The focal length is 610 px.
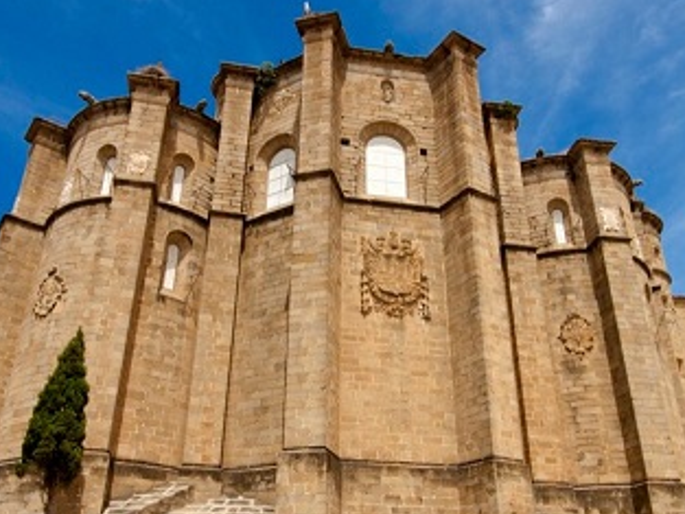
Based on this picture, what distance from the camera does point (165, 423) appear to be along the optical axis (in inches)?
576

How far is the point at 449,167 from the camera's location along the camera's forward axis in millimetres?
17932

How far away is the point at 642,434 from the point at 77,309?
14625mm

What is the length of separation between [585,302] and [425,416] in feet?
22.2

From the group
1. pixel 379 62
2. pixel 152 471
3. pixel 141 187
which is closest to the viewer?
pixel 152 471

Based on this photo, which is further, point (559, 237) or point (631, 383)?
point (559, 237)

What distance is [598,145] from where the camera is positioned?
20253mm

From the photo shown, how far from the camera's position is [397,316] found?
15.9 m

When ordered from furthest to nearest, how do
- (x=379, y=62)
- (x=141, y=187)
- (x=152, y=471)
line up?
(x=379, y=62)
(x=141, y=187)
(x=152, y=471)

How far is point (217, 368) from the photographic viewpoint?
15.4 metres

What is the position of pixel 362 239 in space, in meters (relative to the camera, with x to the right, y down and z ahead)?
(0.54, -0.46, 16.72)

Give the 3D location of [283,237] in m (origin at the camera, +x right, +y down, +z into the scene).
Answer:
(-1.61, -0.52, 16.77)

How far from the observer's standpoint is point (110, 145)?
60.1 ft

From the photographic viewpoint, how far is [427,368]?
1532cm

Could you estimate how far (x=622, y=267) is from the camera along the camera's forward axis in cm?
1803

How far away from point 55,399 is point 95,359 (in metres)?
1.92

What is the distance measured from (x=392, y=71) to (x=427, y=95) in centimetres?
137

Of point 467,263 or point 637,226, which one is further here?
point 637,226

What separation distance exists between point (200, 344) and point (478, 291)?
7.19m

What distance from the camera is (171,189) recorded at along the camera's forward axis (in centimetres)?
1819

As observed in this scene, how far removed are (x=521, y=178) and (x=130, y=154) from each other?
12157 millimetres

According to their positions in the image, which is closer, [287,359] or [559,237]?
[287,359]

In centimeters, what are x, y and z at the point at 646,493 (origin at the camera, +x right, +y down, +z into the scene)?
(750, 584, 1484)
